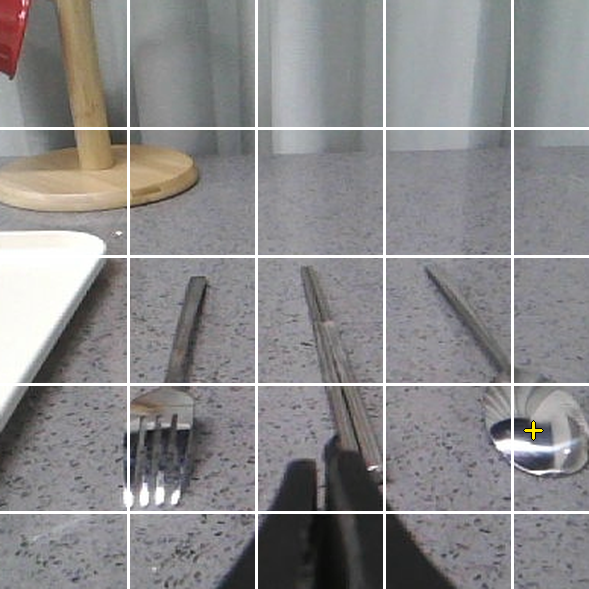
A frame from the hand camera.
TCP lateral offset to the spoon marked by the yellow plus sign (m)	right by 0.074
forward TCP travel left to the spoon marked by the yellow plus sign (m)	0.135
